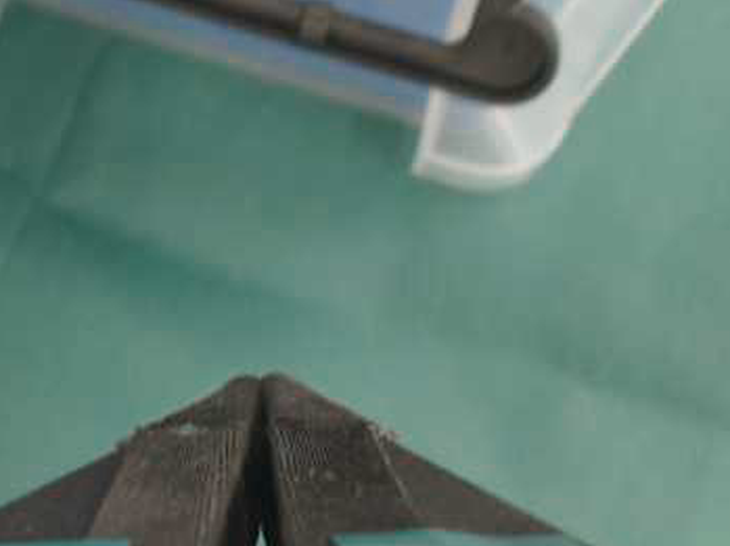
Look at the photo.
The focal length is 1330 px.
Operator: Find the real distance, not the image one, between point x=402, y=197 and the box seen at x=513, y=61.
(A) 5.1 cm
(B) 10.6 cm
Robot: B
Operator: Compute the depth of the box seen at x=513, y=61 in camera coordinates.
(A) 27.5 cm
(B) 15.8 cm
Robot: A
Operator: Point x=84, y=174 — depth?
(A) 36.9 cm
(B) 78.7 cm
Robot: A
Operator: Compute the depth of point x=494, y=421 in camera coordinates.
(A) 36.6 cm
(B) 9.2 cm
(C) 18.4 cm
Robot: A
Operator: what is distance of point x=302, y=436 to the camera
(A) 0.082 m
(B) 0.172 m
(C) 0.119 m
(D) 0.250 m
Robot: C
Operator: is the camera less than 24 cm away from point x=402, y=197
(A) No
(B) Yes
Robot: A
